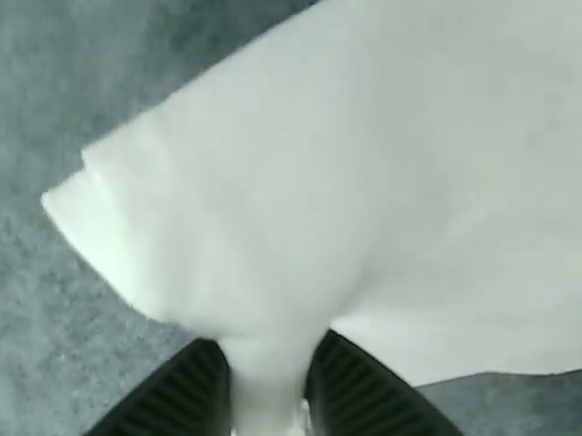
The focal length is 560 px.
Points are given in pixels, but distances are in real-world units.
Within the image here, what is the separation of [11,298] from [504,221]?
6.73 inches

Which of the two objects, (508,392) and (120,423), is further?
(508,392)

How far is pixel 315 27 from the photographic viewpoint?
0.157m

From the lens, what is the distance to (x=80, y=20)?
0.555 ft

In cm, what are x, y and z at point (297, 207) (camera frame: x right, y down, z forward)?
(0.2, -0.3, 16.2)

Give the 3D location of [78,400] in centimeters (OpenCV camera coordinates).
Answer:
(-8.0, 6.9, 21.2)

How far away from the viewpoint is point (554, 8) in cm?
15.5

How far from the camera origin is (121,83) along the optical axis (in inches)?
6.87

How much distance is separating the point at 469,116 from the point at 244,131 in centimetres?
6.7

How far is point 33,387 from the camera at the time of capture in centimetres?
21.1

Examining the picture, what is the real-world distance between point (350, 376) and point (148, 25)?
0.120 metres

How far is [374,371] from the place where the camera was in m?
0.108

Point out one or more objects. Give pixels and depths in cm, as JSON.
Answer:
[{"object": "cloth", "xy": [407, 206], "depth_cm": 17.2}]

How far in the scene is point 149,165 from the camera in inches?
5.99

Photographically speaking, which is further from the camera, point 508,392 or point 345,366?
point 508,392

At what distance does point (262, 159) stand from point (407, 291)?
0.067 meters

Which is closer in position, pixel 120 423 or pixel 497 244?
pixel 120 423

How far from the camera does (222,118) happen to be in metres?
0.156
